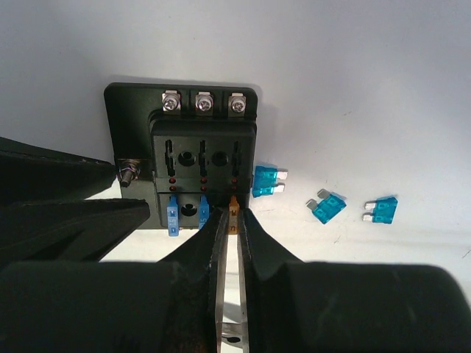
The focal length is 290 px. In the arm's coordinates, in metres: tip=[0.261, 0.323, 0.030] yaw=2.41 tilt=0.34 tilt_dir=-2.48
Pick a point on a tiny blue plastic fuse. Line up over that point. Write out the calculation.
Tiny blue plastic fuse: at (203, 204)
Spot straight below the gripper: (225, 190)
Gap right in the picture ≈ -0.011 m
Gap up in the picture ≈ 0.009 m (as if seen from straight overhead; perspective puts the point's pixel below the landing spot)
Picture right, in the arm's axes = (cos(yaw), sin(yaw)) = (cos(2.41), sin(2.41)) = (-0.744, 0.668)
Picture up, in the arm's axes = (-sin(yaw), cos(yaw)) = (-0.668, -0.744)
Move = gap right * picture right + gap up * picture up = -0.011 * (-0.744, 0.668) + 0.009 * (-0.668, -0.744) = (0.002, -0.014) m
New position = tip + move = (0.261, 0.323) + (0.002, -0.014) = (0.263, 0.309) m
Length of the move = sqrt(0.002^2 + (-0.014)^2) = 0.014 m
Lined up already (within 0.02 m)? 0.014 < 0.02, so yes
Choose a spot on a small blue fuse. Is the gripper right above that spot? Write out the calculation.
Small blue fuse: at (266, 176)
Spot straight below the gripper: (225, 190)
Gap right in the picture ≈ 0.023 m
Gap up in the picture ≈ 0.012 m
Picture right, in the arm's axes = (cos(yaw), sin(yaw)) = (cos(2.41), sin(2.41)) = (-0.744, 0.668)
Picture up, in the arm's axes = (-sin(yaw), cos(yaw)) = (-0.668, -0.744)
Move = gap right * picture right + gap up * picture up = 0.023 * (-0.744, 0.668) + 0.012 * (-0.668, -0.744) = (-0.025, 0.006) m
New position = tip + move = (0.261, 0.323) + (-0.025, 0.006) = (0.236, 0.329) m
Length of the move = sqrt((-0.025)^2 + 0.006^2) = 0.026 m
Lined up (within 0.02 m)? 0.026 >= 0.02, so no
